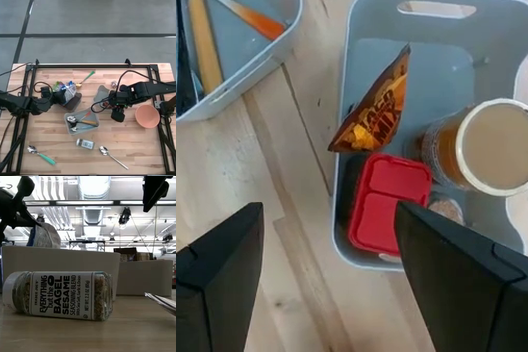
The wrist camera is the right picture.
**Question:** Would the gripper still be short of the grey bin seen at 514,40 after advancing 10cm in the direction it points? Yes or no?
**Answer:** yes

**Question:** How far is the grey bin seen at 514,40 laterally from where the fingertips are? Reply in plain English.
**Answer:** Measured sideways from the fingers, the position of the grey bin seen at 514,40 is 15.0cm right.

